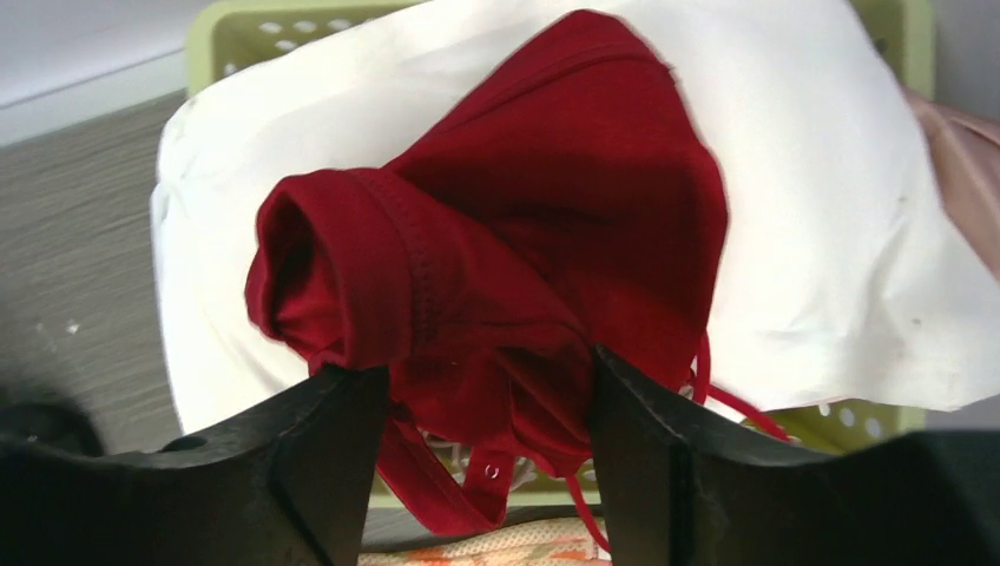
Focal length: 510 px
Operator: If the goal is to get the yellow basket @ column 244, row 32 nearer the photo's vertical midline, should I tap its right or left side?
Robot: left
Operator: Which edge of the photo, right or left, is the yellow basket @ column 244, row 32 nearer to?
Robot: left
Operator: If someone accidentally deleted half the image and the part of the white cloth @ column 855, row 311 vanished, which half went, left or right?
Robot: right
